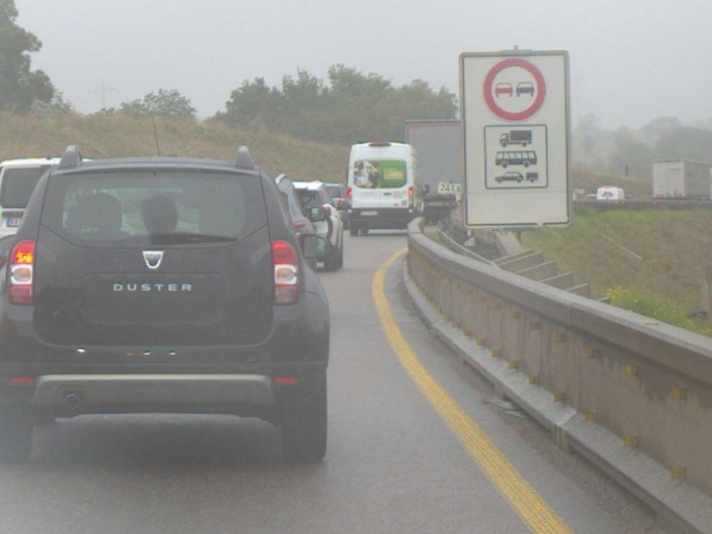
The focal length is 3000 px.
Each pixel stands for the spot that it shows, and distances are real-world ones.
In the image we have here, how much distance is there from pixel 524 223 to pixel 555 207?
40 cm

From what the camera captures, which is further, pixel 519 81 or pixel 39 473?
pixel 519 81

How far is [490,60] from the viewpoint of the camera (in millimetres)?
34465

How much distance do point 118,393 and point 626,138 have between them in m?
20.1

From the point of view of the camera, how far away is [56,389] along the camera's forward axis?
49.1ft

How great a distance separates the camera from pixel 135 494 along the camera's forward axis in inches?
591

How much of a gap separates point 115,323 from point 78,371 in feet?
0.98

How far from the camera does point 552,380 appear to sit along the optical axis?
18.4 meters

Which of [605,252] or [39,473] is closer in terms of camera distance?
[39,473]

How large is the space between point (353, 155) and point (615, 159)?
2.99 meters

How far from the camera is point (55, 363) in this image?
14919 millimetres

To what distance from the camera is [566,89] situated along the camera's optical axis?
3443cm

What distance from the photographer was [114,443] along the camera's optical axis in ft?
48.9

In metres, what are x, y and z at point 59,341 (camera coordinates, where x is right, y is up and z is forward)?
(-1.48, -0.37, 14.92)

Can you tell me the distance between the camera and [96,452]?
1489cm

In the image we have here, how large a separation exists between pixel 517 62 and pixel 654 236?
2501 millimetres

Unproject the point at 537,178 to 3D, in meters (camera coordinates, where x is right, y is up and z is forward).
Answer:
(2.07, 1.00, 34.41)

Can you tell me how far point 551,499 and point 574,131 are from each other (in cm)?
2058

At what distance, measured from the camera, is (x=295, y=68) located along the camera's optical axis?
113ft

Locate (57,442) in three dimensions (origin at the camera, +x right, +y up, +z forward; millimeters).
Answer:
(-1498, -877, 15068)
